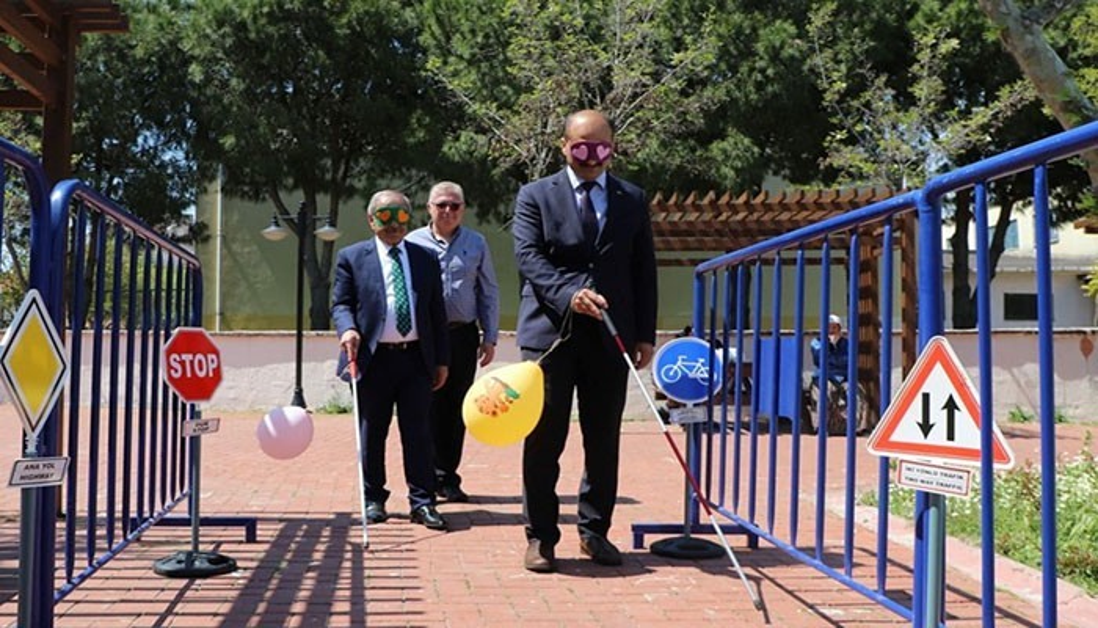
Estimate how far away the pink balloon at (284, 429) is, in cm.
490.2
